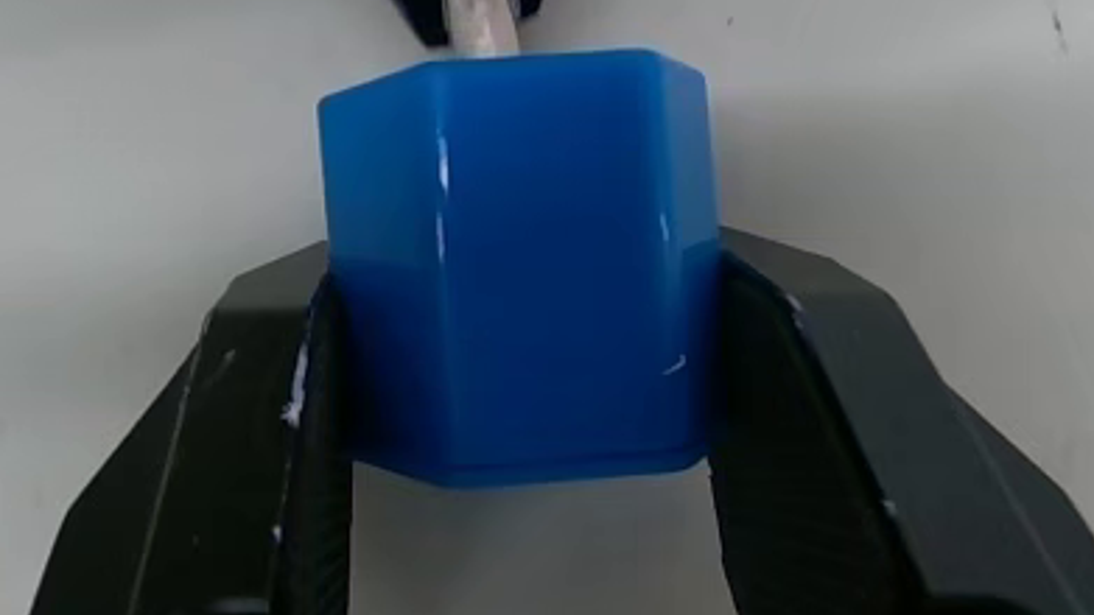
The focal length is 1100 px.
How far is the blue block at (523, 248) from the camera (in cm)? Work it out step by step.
Physical span ≈ 3.0 cm
Opposite edges: (509, 58), (542, 482)
Span in the image = √((542 - 509)² + (482 - 58)²) = 425 px
Depth = focal length · physical span / span in the image = 1100 · 3.0 / 425 = 7.8 cm
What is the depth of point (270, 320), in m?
0.076
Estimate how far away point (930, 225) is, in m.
0.100
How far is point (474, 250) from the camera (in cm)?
7.8
